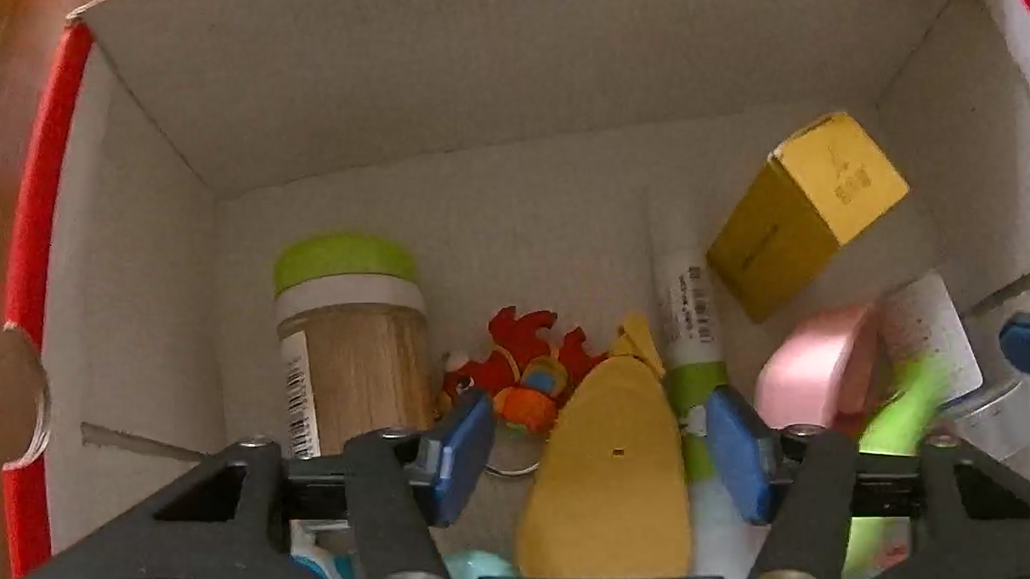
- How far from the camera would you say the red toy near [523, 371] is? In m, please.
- 0.186 m
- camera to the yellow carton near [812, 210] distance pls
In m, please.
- 0.151 m
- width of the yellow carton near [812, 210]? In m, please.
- 0.029 m
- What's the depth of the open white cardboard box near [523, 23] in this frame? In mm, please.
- 175 mm
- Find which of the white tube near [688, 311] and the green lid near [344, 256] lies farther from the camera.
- the white tube
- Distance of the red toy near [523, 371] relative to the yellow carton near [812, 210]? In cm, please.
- 9.4 cm
